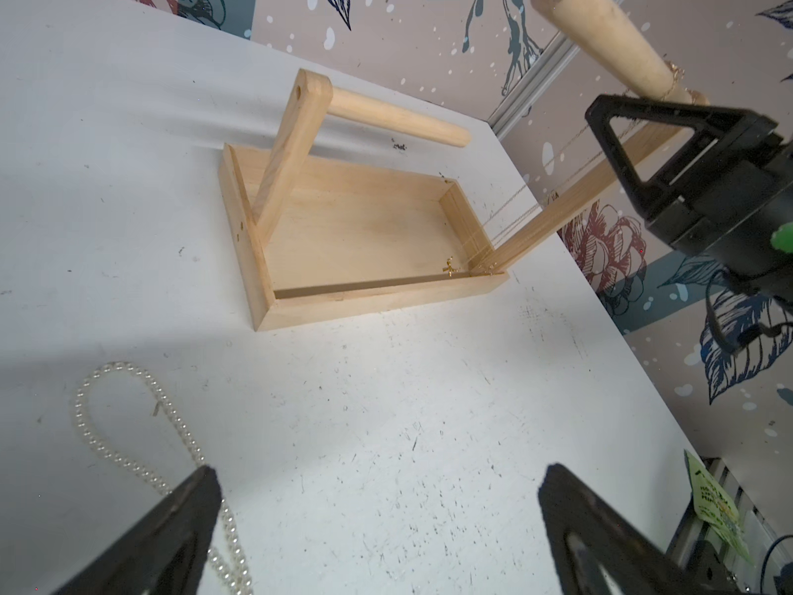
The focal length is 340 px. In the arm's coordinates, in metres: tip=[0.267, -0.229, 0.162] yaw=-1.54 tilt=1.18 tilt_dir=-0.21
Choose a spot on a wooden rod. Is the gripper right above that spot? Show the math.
Wooden rod: at (352, 106)
Spot straight below the gripper: (251, 522)
Gap right in the image ≈ -0.017 m (as if seen from straight overhead; perspective puts the point's pixel right of the landing spot)
Gap up in the image ≈ 0.184 m
Image right, in the arm's axes = (cos(yaw), sin(yaw)) = (cos(-1.54), sin(-1.54)) = (0.031, -1.000)
Image up, in the arm's axes = (-sin(yaw), cos(yaw)) = (1.000, 0.031)
Move = gap right × image right + gap up × image up = -0.017 × (0.031, -1.000) + 0.184 × (1.000, 0.031) = (0.183, 0.023) m
New position = tip + move = (0.267, -0.229) + (0.183, 0.023) = (0.450, -0.206) m
Length of the move = √(0.183² + 0.023²) = 0.184 m
Lined up (within 0.02 m)? 0.184 ≥ 0.02, so no
